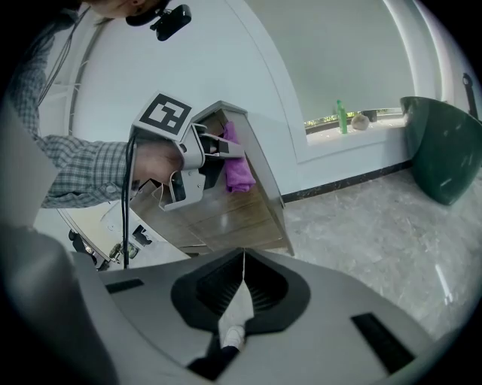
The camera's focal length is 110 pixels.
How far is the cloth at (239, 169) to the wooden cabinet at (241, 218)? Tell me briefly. Estimated: 24.1 centimeters.
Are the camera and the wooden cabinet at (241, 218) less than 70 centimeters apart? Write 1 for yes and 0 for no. 1
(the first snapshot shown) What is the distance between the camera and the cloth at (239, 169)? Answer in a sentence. I'd estimate 22.7 centimeters.
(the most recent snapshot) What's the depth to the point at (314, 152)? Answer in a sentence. The point at (314, 152) sits about 67.9 centimeters away.
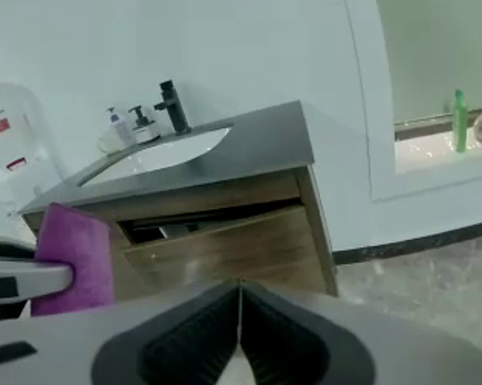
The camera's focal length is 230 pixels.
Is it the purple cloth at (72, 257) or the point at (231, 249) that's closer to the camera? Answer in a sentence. The purple cloth at (72, 257) is the nearer one.
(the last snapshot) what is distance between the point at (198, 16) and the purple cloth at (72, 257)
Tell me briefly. ~76.8 centimeters
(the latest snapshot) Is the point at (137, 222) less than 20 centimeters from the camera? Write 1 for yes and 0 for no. 0
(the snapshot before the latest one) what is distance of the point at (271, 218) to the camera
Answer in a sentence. It's roughly 41.7 centimeters from the lens.
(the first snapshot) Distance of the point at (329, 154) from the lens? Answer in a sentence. The camera is 66.5 centimeters from the point at (329, 154).
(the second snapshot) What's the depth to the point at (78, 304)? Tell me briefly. Roughly 19.6 centimeters.
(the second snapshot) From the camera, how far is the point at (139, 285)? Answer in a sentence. It's about 56.9 centimeters away.
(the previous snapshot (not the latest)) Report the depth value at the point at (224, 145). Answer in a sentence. The depth is 18.6 centimeters.
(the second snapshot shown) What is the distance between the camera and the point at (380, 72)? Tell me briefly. Maybe 60.9 centimeters.
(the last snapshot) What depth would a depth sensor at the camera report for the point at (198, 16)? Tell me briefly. Close to 62.0 centimeters.
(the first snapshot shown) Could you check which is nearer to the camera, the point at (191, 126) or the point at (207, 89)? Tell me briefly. The point at (191, 126).
